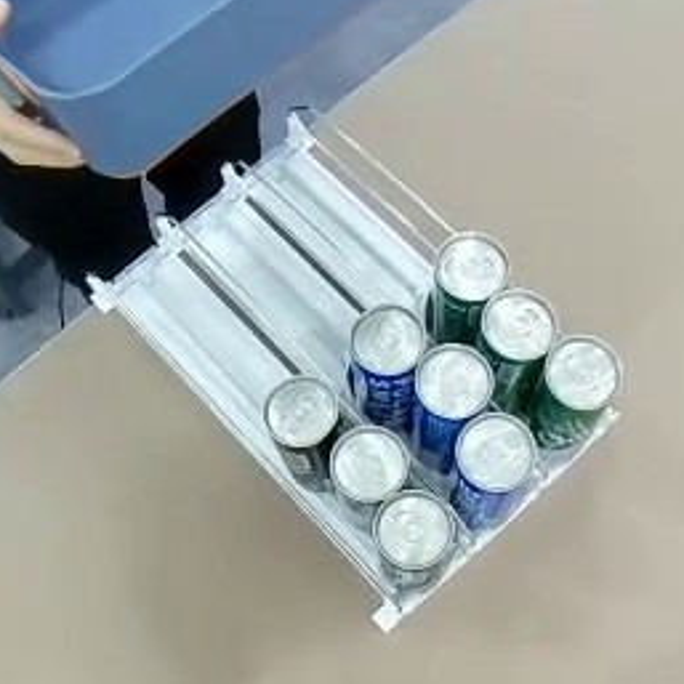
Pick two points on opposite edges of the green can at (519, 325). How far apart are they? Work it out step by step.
Real size ≈ 6.5 cm
Edges: (495, 382), (533, 294)
Size in the image = √((533 − 495)² + (382 − 294)²) = 96 px
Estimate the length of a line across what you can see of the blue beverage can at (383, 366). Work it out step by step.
Real size ≈ 4.2 cm
Edges: (352, 361), (415, 372)
Size in the image = √((415 − 352)² + (372 − 361)²) = 64 px
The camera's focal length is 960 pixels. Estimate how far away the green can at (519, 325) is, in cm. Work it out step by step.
Distance from the camera = focal length × real size / size in the image = 960 × 6.5 / 96 = 65.0 cm
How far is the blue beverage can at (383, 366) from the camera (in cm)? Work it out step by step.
Distance from the camera = focal length × real size / size in the image = 960 × 4.2 / 64 = 63.0 cm
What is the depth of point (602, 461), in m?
0.713
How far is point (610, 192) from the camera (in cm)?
77.2
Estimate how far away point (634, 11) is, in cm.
82.0
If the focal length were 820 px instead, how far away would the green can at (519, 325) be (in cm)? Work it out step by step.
Distance from the camera = focal length × real size / size in the image = 820 × 6.5 / 96 = 55.5 cm
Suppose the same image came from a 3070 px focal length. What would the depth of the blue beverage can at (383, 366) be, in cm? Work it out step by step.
Distance from the camera = focal length × real size / size in the image = 3070 × 4.2 / 64 = 201.5 cm
